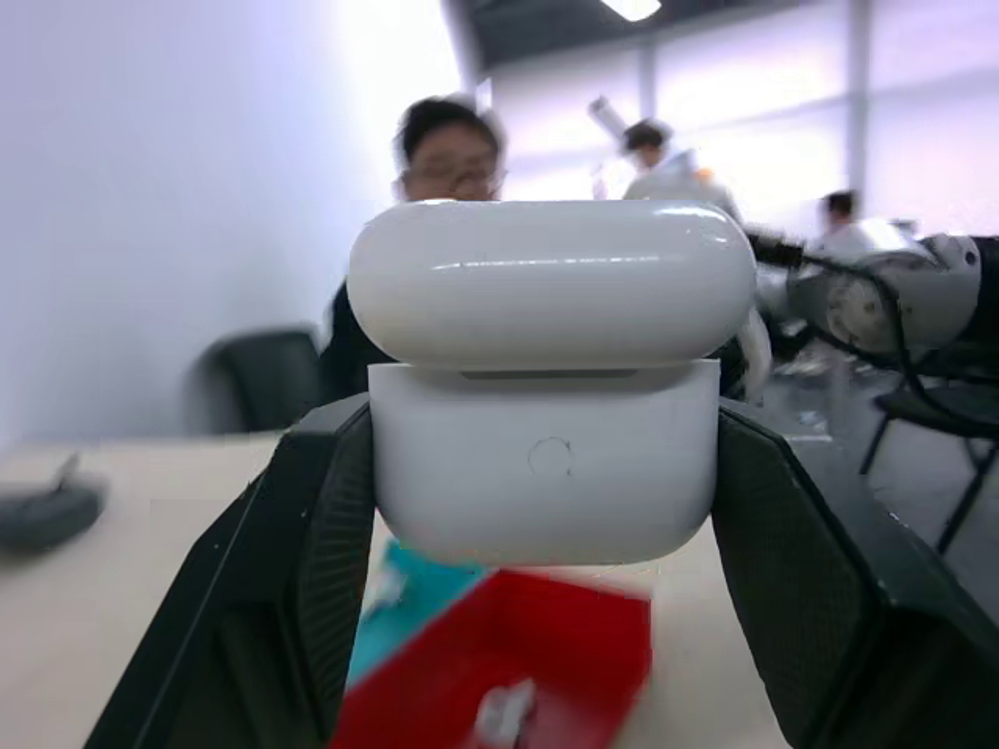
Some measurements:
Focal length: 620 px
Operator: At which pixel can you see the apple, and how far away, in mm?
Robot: can't see any apple
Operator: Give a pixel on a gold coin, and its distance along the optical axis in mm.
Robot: can't see any gold coin
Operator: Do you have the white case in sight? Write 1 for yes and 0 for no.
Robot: 1
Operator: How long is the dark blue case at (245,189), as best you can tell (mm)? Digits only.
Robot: not visible
